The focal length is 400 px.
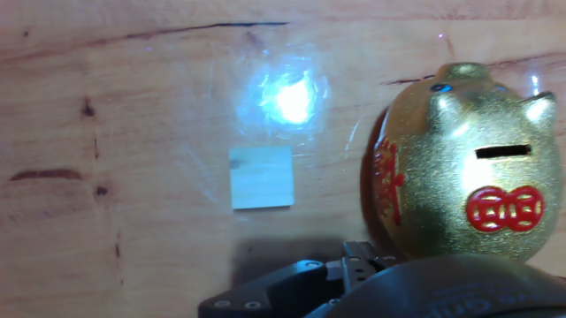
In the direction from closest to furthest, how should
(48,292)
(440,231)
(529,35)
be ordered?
(440,231)
(48,292)
(529,35)

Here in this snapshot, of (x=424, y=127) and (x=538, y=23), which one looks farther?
(x=538, y=23)

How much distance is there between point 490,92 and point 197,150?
0.790ft

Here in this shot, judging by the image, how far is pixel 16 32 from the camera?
356 millimetres

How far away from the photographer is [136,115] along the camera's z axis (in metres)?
0.36

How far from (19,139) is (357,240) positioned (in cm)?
31.7

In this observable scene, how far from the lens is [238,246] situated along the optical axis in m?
0.36

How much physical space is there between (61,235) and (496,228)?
13.72 inches

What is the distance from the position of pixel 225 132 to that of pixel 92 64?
133mm

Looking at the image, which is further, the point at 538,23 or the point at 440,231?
the point at 538,23

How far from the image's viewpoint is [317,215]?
0.37 m

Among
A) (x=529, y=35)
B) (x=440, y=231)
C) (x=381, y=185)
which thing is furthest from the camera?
(x=529, y=35)

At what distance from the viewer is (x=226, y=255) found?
0.36 meters

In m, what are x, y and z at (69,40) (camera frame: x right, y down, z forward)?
(-0.196, -0.108, 0.359)

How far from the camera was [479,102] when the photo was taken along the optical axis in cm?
26.6

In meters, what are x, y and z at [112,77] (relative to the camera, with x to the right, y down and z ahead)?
(-0.158, -0.075, 0.360)

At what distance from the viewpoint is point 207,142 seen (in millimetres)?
364

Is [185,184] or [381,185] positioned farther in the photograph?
[185,184]

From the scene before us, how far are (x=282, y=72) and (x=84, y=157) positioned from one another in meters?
0.19

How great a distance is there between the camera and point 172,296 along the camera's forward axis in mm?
361

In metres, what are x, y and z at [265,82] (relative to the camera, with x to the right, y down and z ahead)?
(-0.021, -0.072, 0.367)

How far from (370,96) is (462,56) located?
95 mm

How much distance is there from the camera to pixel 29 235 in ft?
1.16
